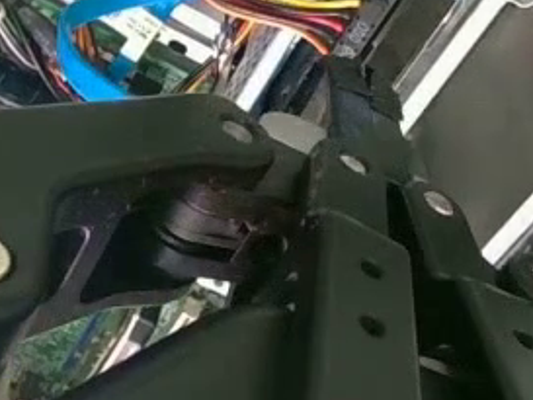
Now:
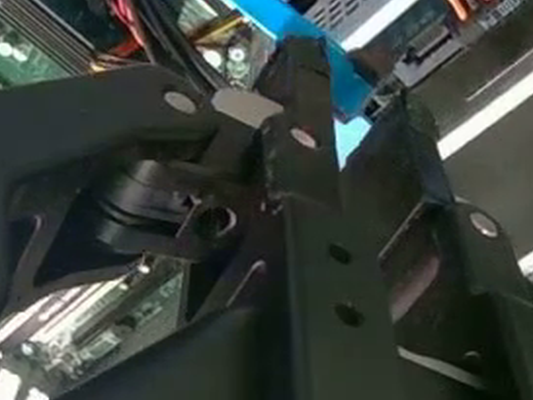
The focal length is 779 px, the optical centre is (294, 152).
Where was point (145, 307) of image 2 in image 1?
hidden
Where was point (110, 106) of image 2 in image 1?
on the gripper
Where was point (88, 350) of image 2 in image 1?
out of view
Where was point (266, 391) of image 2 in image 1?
on the gripper
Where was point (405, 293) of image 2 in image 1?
hidden
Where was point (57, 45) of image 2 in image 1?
hidden
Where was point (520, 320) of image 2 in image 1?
on the gripper
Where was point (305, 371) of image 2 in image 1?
on the gripper
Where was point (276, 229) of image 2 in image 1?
on the gripper
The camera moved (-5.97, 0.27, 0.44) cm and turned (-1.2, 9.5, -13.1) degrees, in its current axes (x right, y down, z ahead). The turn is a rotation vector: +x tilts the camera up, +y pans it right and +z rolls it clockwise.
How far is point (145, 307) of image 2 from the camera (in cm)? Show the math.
In image 1: hidden, so can't triangulate
Depth by eye ≈ 43.8 cm
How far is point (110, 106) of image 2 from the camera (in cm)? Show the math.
In image 1: it moves with the camera, so can't triangulate
Depth by eye ≈ 10.0 cm
